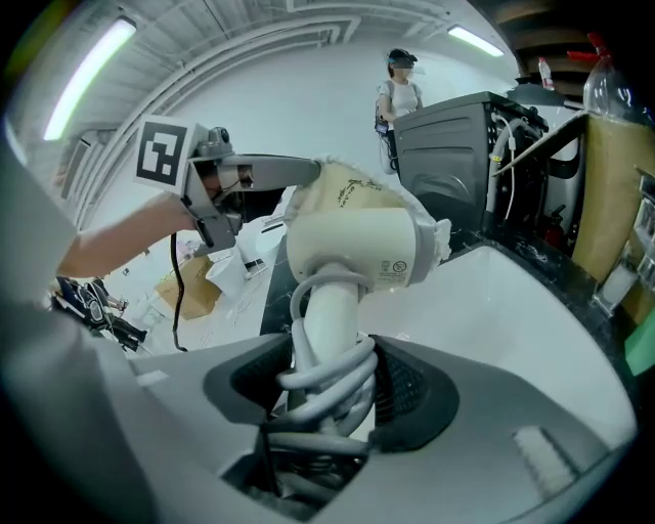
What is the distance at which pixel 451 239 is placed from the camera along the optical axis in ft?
0.739

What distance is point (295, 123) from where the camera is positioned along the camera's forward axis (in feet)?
4.636

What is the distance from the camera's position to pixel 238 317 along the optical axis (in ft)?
4.457

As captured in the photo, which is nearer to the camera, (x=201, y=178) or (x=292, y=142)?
(x=201, y=178)

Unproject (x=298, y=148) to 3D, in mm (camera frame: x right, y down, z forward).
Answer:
(-372, -1290, 1564)

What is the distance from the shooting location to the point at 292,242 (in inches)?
4.34

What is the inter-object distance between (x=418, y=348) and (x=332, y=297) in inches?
2.16

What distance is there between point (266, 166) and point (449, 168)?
60.4 centimetres

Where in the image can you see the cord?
[325,370]

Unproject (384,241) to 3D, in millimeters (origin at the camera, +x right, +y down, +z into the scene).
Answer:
(36, -12, 100)

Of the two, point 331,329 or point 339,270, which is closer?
point 331,329

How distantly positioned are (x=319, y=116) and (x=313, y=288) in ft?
6.932

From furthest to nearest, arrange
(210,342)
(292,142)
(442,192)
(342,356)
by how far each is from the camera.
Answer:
(292,142) → (210,342) → (442,192) → (342,356)

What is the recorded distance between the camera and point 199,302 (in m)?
1.418

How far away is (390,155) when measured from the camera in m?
1.479

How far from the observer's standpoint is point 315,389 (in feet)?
0.197

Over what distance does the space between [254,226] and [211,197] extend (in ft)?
6.111

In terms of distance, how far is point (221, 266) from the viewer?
1570 mm
